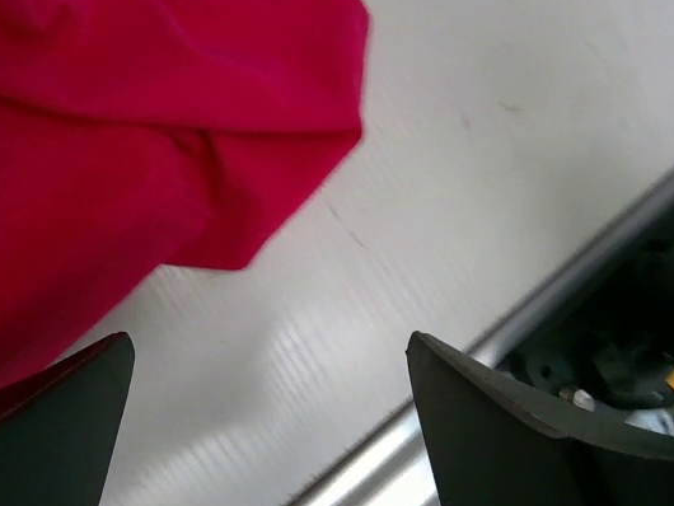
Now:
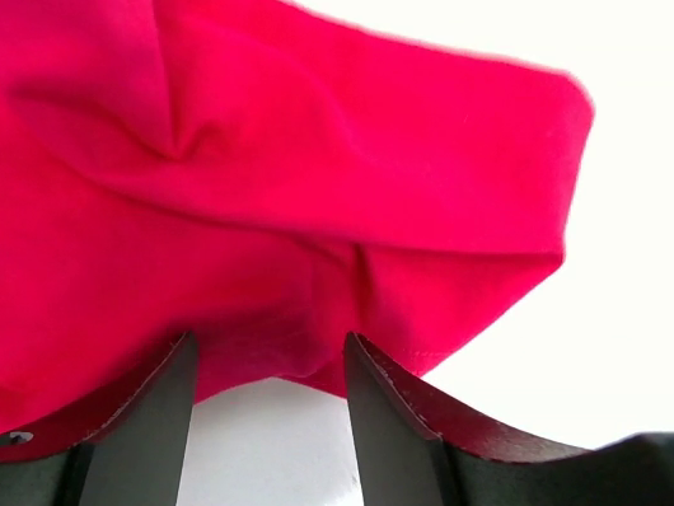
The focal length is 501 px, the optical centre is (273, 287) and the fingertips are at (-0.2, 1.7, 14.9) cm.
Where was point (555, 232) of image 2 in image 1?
[354, 111]
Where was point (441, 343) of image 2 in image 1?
[282, 210]
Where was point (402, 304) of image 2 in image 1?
[247, 180]
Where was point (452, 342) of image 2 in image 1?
[289, 208]
